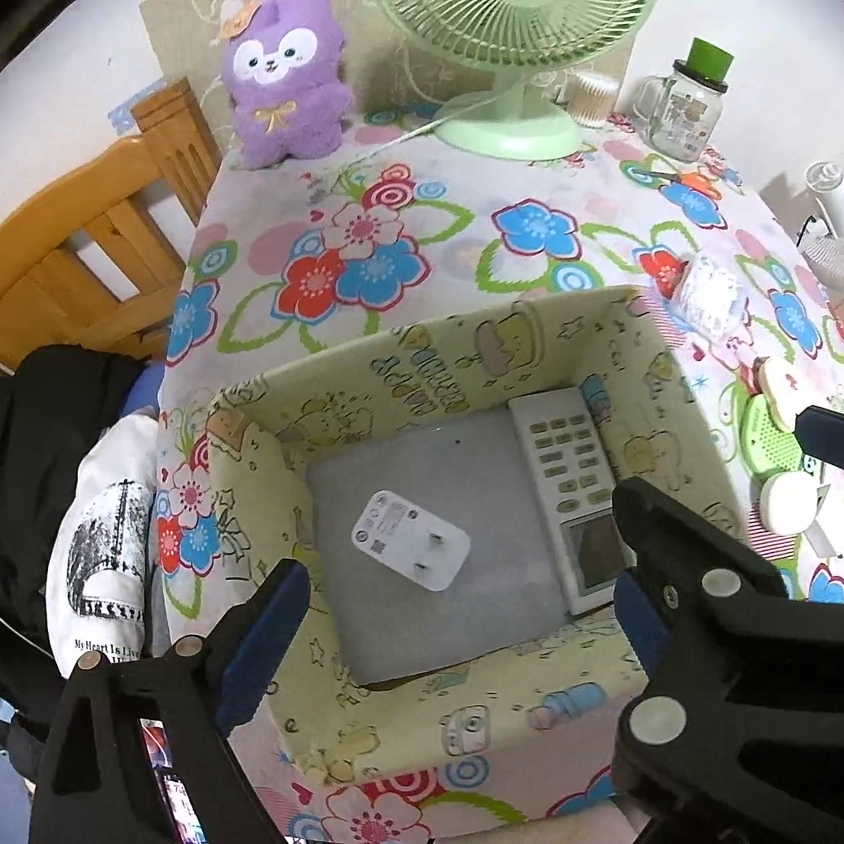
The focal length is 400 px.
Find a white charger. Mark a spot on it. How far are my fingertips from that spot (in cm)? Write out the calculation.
Where the fingertips would meet: pixel (458, 557), depth ≈ 13.1 cm
White charger: pixel (411, 540), depth ≈ 16.0 cm
Ahead = object depth - fingertip depth = 16.0 - 13.1 = 2.9 cm
Right of the fingertips ≈ -1.9 cm
Down from the fingertips ≈ 0.1 cm
Total distance = sqrt(ahead^2 + right^2 + down^2) = sqrt(2.9^2 + (-1.9)^2 + 0.1^2) = 3.5 cm
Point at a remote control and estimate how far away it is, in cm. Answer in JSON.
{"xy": [569, 493], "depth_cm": 20.3}
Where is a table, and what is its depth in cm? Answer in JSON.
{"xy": [390, 195], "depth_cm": 30.6}
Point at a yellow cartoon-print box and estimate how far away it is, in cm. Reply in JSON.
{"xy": [429, 720], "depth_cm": 12.1}
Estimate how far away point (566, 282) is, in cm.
27.8
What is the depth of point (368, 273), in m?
0.277
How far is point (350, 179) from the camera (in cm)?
31.4
